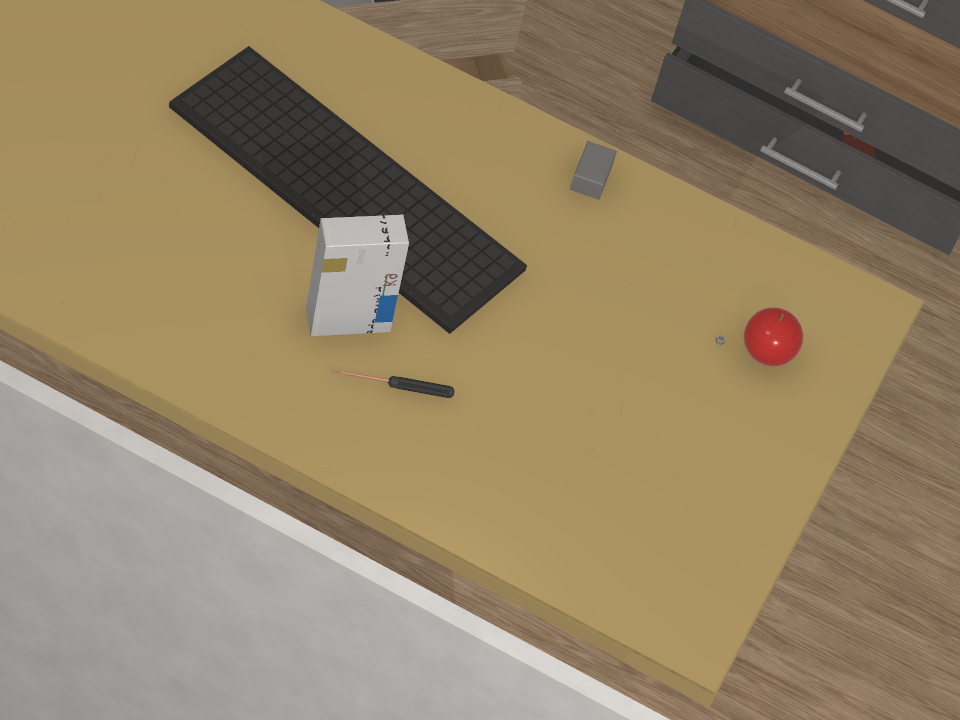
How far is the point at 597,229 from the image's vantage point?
287.5 centimetres

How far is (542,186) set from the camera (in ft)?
9.512

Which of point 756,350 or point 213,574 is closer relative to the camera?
point 213,574

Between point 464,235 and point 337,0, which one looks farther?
point 337,0

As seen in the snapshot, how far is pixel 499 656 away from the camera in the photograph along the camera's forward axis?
2.314 m

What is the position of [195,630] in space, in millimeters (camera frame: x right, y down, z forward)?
(-290, 276, 2563)

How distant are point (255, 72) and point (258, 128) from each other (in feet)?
0.286

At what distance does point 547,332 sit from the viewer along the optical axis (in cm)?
277.8

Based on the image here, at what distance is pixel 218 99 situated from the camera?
2878 mm

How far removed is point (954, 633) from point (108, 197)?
1522mm

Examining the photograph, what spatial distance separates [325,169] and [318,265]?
0.225m

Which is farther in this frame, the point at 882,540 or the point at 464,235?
the point at 882,540

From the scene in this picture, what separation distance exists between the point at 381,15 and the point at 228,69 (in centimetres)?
93.9

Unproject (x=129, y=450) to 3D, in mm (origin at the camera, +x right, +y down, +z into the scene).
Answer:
(-330, 85, 2368)

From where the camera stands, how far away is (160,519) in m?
2.434

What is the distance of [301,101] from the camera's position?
2.898 metres

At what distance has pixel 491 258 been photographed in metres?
2.807
